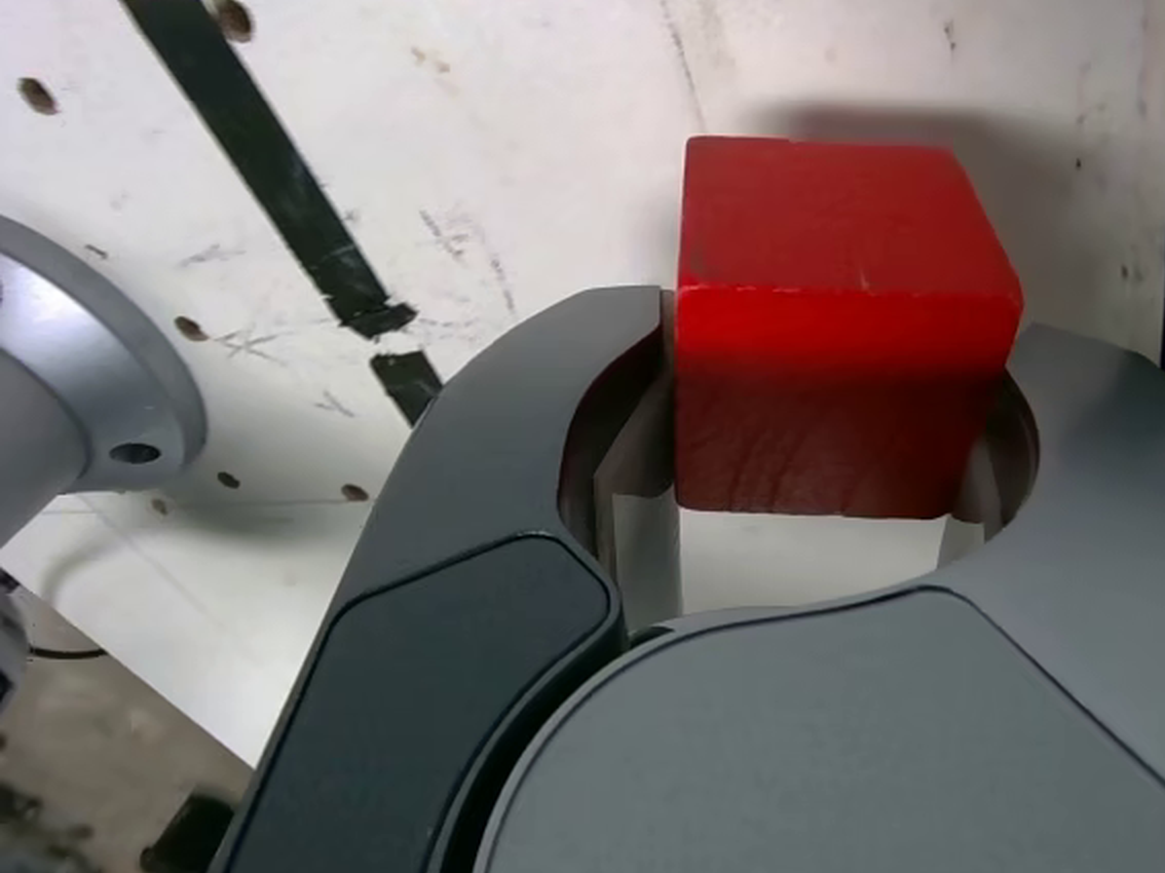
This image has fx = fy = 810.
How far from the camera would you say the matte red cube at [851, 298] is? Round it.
9 cm.

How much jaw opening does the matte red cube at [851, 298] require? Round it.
4 cm.

